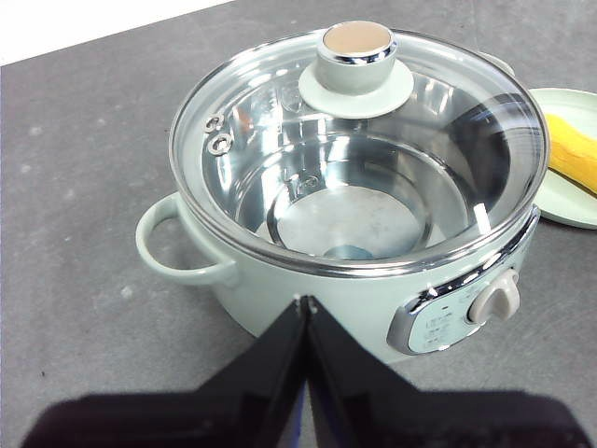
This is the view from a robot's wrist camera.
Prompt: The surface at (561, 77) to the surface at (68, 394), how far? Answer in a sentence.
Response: It's about 62.5 centimeters.

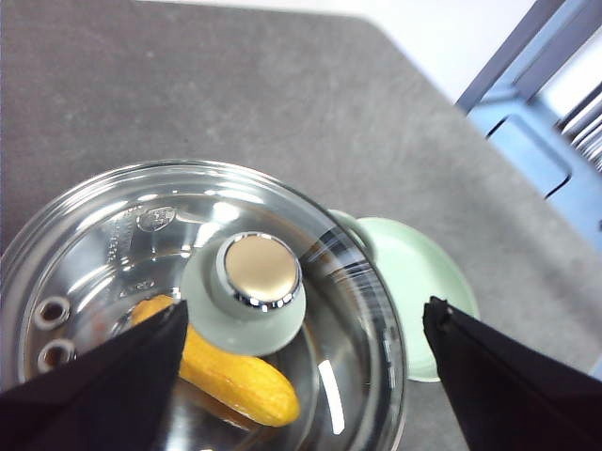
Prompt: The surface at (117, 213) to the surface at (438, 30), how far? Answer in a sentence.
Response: It's about 117.2 centimeters.

